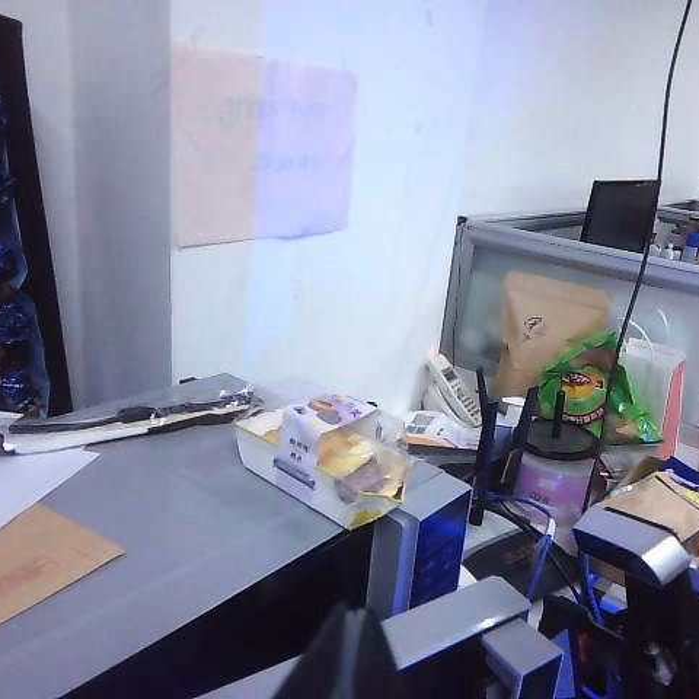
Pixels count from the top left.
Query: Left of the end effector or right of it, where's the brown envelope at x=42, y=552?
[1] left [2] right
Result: 1
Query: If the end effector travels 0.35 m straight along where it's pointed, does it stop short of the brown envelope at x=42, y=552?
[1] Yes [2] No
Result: 2
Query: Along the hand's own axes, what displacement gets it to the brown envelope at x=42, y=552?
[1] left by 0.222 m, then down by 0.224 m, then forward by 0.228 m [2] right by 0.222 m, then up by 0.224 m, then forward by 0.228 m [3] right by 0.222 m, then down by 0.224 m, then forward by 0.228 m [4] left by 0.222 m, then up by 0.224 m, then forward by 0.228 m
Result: 1
